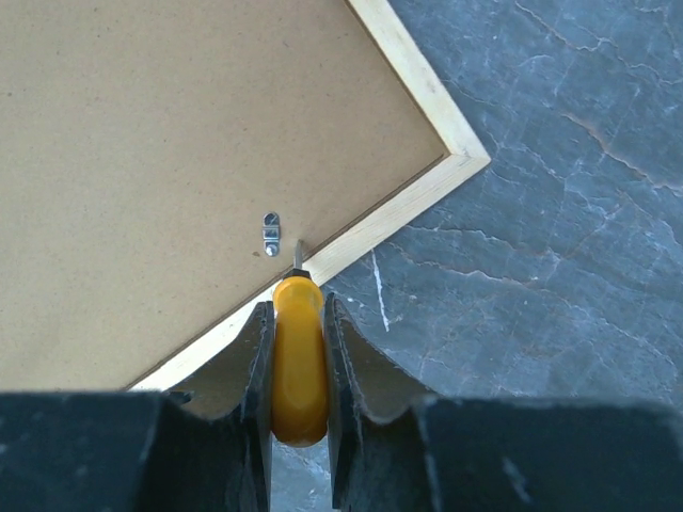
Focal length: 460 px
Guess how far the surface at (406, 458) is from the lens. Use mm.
32mm.
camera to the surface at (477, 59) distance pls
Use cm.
24.4cm.
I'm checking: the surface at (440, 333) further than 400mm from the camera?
No.
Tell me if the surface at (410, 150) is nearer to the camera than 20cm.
No.
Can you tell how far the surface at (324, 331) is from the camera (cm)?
11.5cm.
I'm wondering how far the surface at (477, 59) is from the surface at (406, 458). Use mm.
250mm.
